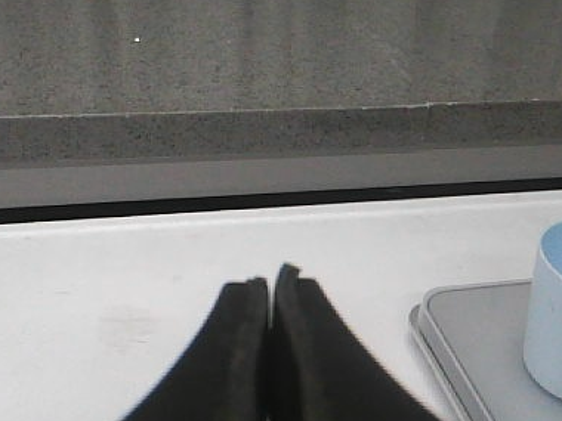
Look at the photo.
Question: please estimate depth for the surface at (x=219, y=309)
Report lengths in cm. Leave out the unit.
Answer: 11.1

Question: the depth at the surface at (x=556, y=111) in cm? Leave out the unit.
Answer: 62.7

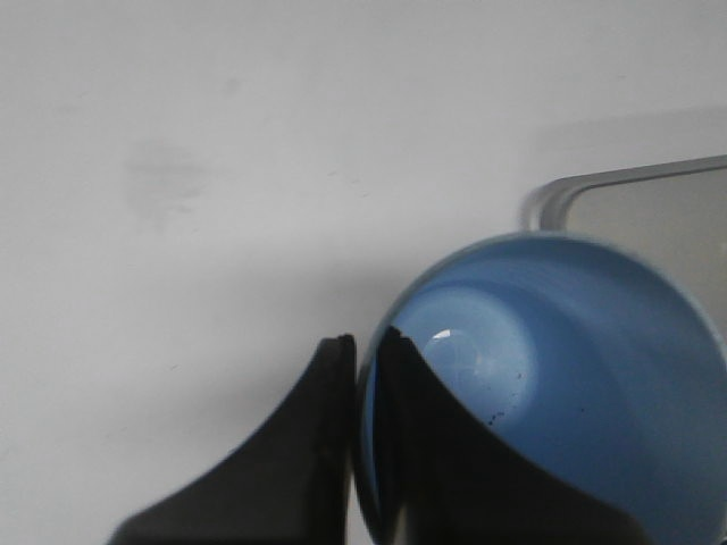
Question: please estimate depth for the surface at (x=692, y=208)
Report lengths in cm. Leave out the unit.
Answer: 27.7

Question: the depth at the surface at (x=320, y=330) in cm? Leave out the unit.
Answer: 28.6

